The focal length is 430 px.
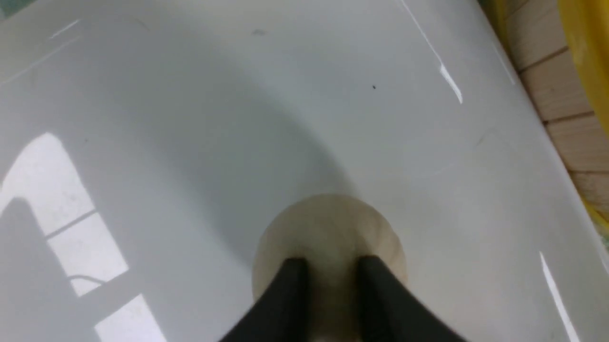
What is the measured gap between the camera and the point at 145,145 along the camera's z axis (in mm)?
166

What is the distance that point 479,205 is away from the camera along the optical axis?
15.5 cm

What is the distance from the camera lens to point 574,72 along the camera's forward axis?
0.362 ft

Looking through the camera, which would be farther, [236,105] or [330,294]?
[236,105]

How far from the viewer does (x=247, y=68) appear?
0.531 feet

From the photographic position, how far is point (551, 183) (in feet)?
0.46

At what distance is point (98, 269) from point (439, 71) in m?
0.15

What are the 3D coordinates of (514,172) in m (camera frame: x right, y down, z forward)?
(0.068, -0.002, 0.147)

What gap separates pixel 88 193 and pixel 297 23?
103mm

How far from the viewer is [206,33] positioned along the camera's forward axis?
6.36 inches

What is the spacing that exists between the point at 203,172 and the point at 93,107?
0.161ft

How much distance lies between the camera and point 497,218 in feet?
0.50

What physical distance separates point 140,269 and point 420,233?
108 mm

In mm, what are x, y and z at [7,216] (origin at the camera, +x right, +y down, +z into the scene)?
(-121, 15, 171)

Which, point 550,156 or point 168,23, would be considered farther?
point 168,23

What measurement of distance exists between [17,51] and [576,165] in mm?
195

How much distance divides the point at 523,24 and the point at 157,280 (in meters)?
0.15

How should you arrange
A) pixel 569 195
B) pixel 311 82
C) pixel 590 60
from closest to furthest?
pixel 590 60, pixel 569 195, pixel 311 82

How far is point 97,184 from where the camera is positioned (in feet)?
0.55

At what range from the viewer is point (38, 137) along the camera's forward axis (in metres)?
0.17

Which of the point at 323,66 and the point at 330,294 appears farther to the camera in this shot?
the point at 323,66

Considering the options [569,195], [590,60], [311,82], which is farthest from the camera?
[311,82]

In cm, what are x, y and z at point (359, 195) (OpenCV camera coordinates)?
(1.7, 0.6, 16.2)
